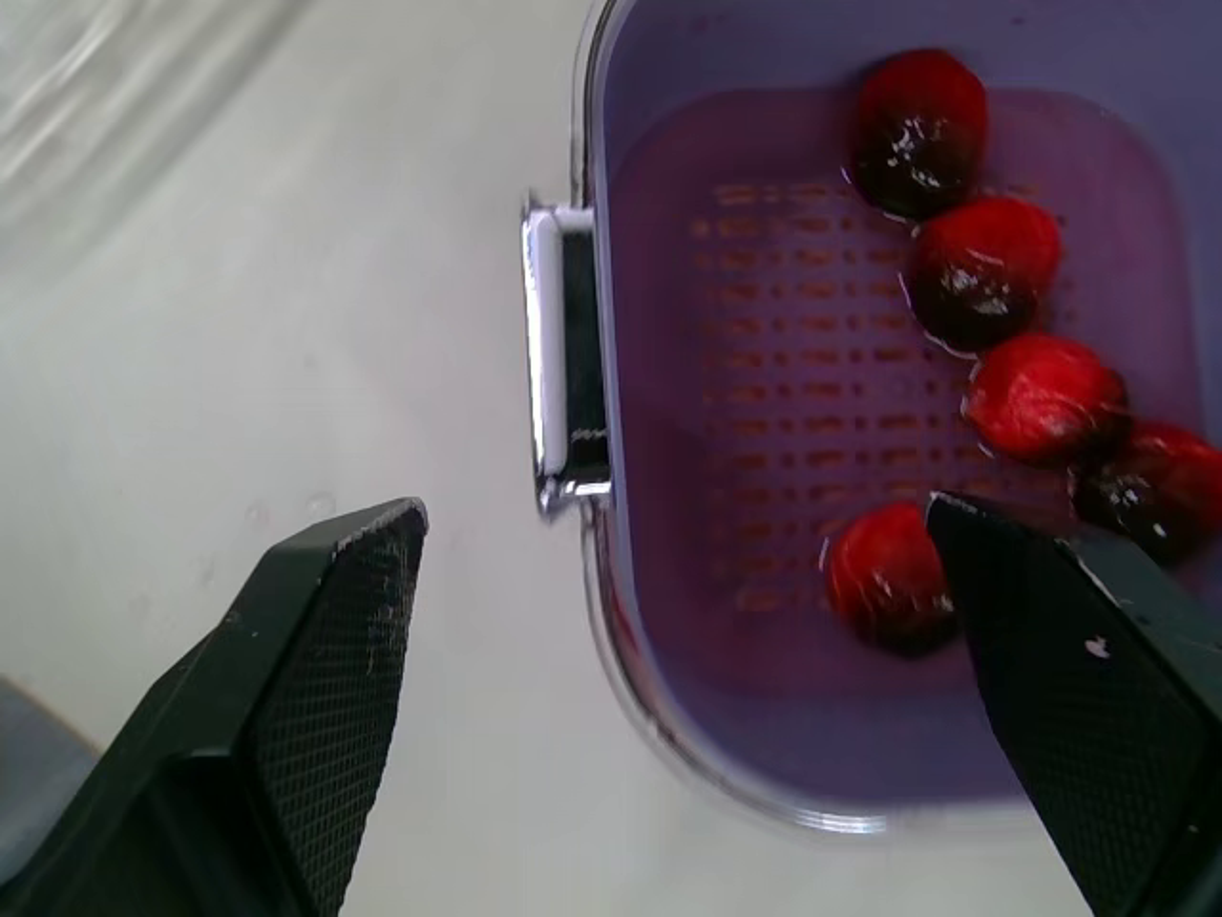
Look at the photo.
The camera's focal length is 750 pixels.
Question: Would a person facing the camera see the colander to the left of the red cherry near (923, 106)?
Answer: no

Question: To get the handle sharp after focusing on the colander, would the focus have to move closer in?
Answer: yes

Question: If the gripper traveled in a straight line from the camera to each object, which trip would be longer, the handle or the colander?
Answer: the colander

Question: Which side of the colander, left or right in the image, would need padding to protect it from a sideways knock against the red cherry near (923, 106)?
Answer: right

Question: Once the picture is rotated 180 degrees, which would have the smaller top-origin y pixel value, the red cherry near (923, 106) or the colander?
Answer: the colander

